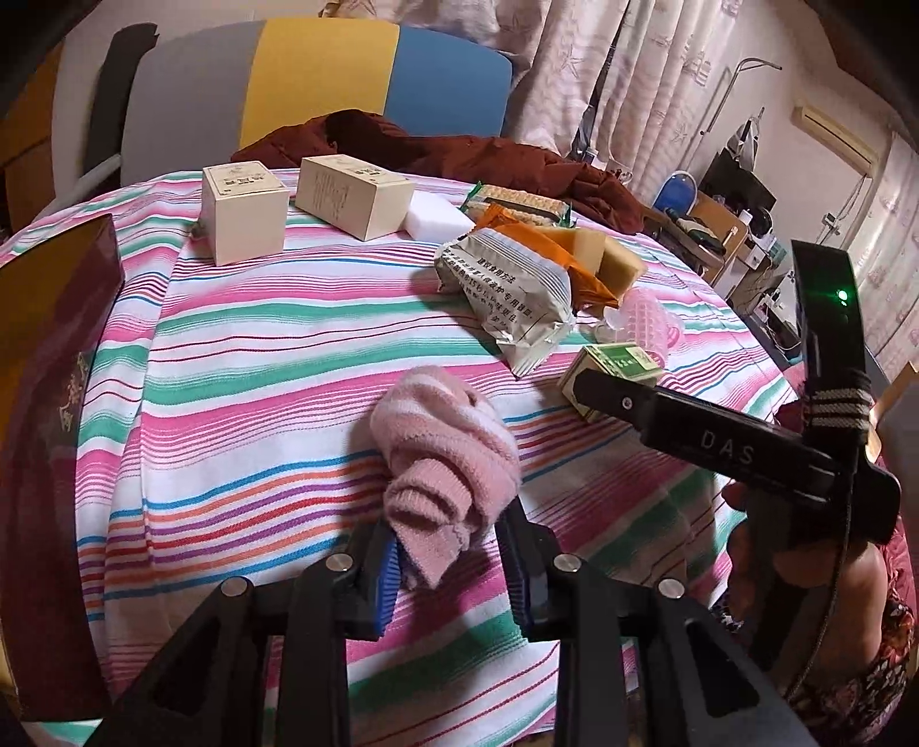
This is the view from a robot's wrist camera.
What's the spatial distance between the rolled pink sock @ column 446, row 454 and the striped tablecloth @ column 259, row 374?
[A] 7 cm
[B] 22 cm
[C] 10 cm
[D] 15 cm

C

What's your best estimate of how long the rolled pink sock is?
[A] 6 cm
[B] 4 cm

A

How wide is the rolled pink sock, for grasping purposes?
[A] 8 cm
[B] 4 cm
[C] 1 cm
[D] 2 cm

B

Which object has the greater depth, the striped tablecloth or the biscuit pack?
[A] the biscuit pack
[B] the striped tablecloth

A

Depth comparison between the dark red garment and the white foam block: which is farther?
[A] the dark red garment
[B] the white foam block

A

